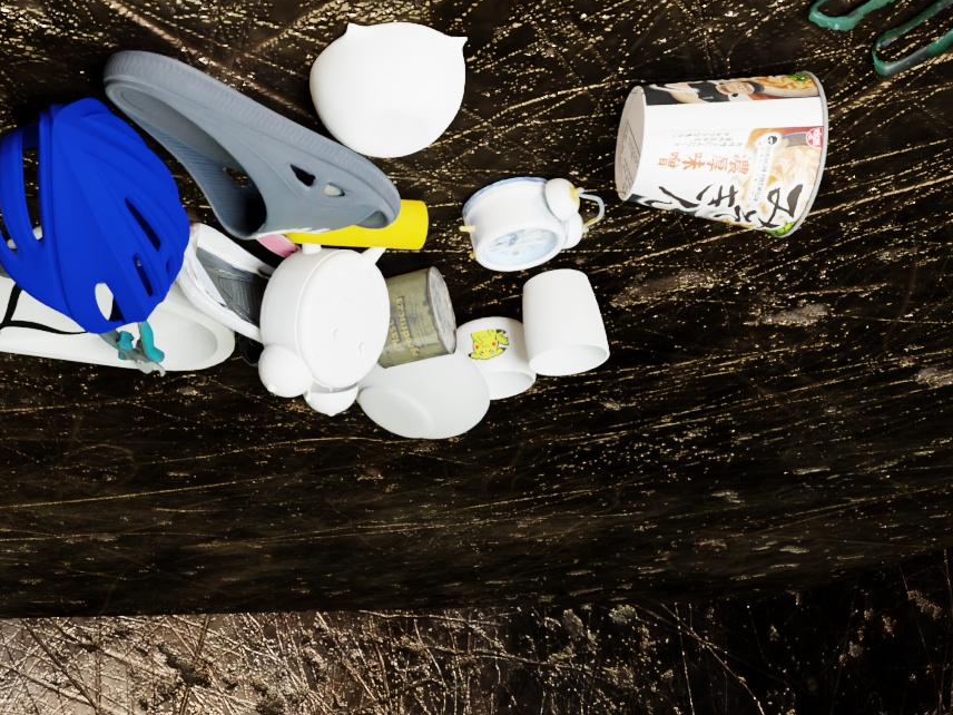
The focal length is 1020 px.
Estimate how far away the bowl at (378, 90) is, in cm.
73.8
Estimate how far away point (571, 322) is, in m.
1.032
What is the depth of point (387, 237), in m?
0.867
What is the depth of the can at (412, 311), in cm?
102.3
